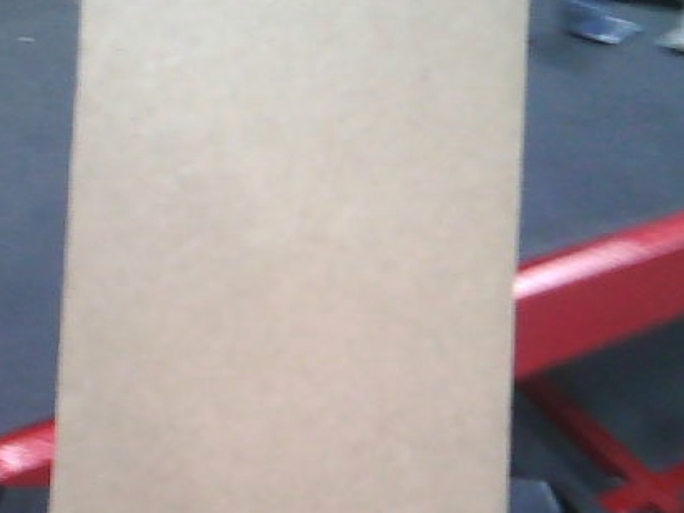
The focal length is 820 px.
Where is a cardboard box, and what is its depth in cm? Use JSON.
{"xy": [288, 307], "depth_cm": 8.3}
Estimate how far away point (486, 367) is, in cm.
8.4
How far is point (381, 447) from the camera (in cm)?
8.2
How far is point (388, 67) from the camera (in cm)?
8.5
